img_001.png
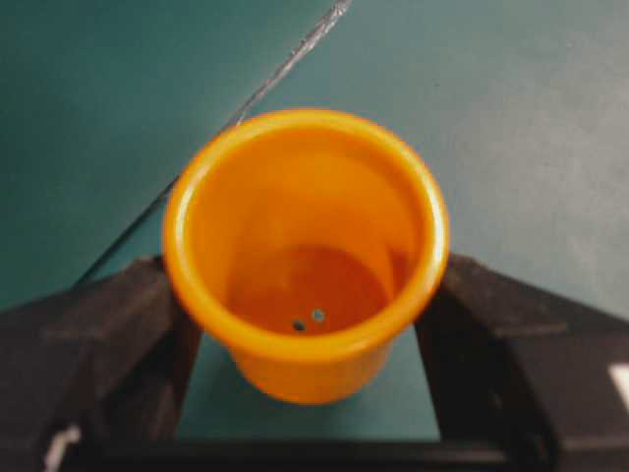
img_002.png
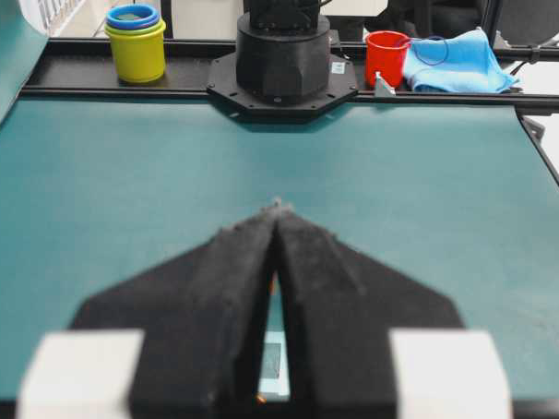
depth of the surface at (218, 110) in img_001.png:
240 millimeters.
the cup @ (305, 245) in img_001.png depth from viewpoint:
162 millimeters.
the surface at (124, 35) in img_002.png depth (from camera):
604 millimeters.
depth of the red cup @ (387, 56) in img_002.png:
615 millimeters.
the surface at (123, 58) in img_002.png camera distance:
623 millimeters.
